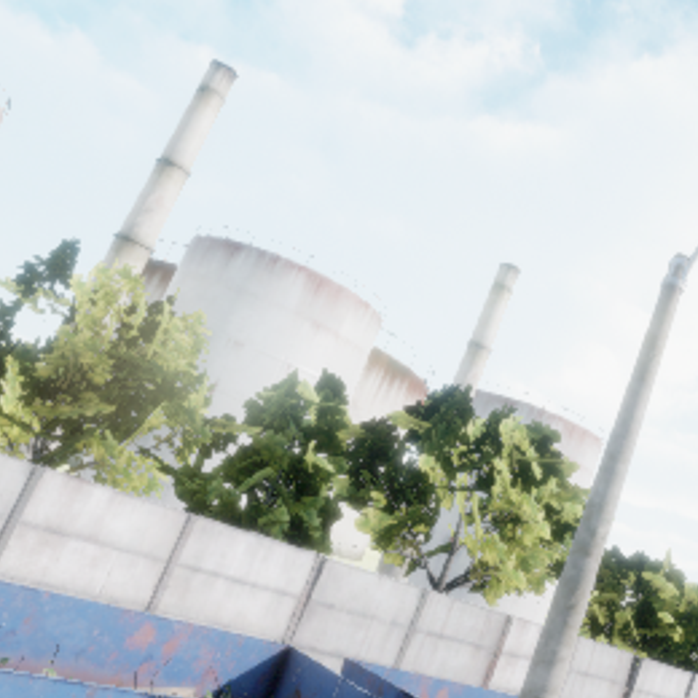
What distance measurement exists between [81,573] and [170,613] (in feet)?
6.21

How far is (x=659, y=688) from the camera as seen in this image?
2566cm

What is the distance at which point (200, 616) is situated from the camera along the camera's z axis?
17795 mm

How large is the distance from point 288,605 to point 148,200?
113 ft

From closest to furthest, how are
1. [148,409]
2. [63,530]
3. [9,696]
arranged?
1. [9,696]
2. [63,530]
3. [148,409]

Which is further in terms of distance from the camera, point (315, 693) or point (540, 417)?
point (540, 417)

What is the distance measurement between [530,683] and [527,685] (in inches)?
1.7

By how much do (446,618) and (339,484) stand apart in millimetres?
10270

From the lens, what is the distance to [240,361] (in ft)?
170

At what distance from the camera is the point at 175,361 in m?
19.7

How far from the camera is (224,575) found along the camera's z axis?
59.0 ft

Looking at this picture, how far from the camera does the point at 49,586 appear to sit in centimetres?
1635

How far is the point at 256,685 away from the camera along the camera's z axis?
15384 millimetres

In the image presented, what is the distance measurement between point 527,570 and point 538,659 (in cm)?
1838

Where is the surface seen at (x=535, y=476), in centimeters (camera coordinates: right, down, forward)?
(573, 386, 2515)

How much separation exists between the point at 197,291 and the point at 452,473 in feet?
105

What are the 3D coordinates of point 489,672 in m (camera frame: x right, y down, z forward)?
(3.76, 8.30, 21.78)

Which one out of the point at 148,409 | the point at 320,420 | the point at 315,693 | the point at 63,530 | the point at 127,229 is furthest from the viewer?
the point at 127,229

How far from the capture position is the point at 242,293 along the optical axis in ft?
172

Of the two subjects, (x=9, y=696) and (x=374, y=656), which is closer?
(x=9, y=696)

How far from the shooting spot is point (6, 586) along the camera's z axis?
13288 millimetres

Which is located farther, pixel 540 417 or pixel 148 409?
pixel 540 417

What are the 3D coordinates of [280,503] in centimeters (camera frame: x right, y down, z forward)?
(-159, 435, 2515)
